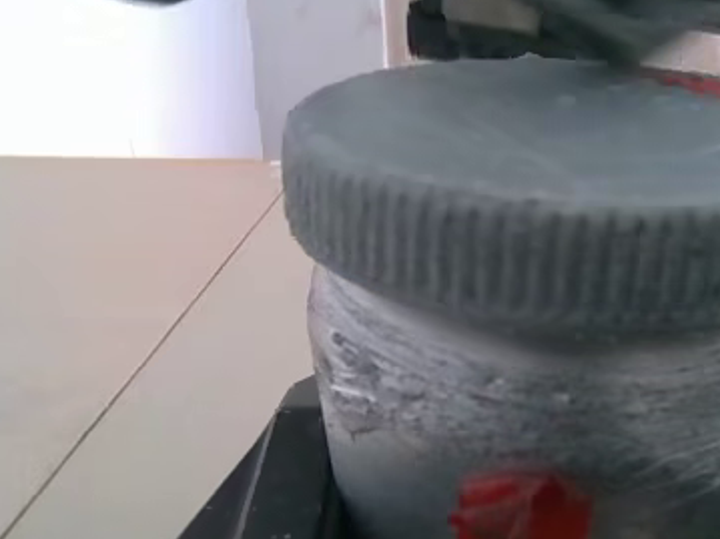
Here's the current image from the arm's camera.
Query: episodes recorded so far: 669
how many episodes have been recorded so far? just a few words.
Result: 669 episodes
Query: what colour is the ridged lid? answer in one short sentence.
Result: the ridged lid is grey.
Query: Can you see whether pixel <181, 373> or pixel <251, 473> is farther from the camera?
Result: pixel <181, 373>
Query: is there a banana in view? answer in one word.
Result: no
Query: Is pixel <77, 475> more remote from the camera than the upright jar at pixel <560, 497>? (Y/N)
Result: Y
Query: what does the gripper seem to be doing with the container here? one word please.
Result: grasping
